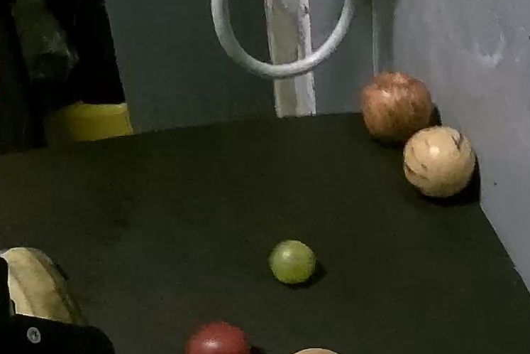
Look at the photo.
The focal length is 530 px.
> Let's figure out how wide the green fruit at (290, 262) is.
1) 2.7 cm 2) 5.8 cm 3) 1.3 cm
1) 2.7 cm
